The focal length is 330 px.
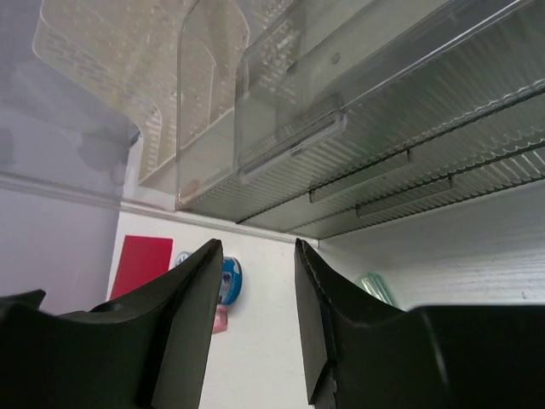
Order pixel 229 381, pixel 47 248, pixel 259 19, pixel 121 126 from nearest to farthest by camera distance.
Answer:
pixel 259 19
pixel 229 381
pixel 47 248
pixel 121 126

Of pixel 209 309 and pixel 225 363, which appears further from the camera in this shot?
pixel 225 363

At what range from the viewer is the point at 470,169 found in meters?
0.19

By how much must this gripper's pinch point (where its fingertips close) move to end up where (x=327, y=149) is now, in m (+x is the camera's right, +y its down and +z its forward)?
(0.033, -0.046, 0.016)

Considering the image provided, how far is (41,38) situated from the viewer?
639 mm

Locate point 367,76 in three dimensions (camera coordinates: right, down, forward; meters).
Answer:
(0.037, -0.052, 0.129)

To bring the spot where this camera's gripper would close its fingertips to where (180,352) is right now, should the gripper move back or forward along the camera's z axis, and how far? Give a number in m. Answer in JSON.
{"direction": "back", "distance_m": 0.068}

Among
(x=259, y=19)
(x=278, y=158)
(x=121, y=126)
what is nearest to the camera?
(x=278, y=158)

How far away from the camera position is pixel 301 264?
12.3 cm

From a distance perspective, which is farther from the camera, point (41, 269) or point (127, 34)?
point (41, 269)

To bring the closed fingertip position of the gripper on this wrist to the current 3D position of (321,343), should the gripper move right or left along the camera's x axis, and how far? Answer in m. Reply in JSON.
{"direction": "right", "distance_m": 0.017}

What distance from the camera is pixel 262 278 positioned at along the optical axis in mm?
403

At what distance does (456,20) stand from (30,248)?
1.03m

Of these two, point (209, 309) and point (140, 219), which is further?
point (140, 219)

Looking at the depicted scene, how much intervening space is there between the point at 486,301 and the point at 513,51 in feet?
0.55

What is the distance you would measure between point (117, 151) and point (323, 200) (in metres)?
1.00

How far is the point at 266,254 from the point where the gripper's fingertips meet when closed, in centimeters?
25.9

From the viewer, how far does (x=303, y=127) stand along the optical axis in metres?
0.15

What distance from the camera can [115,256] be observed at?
90.8 cm

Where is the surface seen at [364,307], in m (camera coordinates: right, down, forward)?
(0.021, 0.022, 0.076)

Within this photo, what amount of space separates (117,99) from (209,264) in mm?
826

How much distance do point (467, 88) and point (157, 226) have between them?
2.183 feet

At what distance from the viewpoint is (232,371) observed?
1.347ft

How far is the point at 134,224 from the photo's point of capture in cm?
83.3

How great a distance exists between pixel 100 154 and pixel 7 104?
248 mm

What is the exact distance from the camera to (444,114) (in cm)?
14.0

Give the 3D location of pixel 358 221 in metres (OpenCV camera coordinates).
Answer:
(0.072, 0.010, 0.280)
